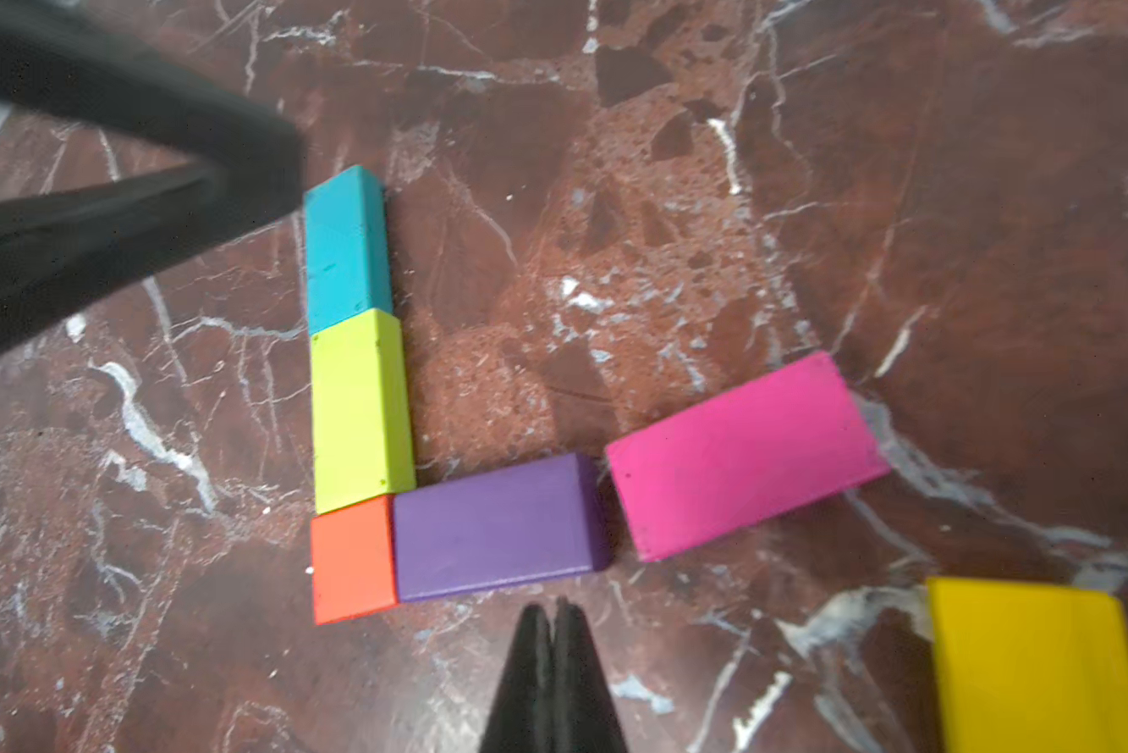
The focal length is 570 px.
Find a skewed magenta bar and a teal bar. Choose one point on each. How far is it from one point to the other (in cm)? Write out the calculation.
Skewed magenta bar: at (742, 453), depth: about 14.0 cm
Teal bar: at (347, 248), depth: about 21.4 cm
Offset in the image plane: about 13.3 cm
Depth offset = 21.4 - 14.0 = 7.4 cm
Straight-line distance = sqrt(offset in the image plane^2 + depth offset^2) = sqrt(13.3^2 + 7.4^2) = 15.2 cm
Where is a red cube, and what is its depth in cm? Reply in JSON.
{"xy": [355, 559], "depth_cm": 17.4}
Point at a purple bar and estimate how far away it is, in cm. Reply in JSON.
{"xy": [497, 528], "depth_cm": 15.9}
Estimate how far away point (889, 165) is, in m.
0.159
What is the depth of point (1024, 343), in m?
0.135
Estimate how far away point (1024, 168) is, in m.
0.146
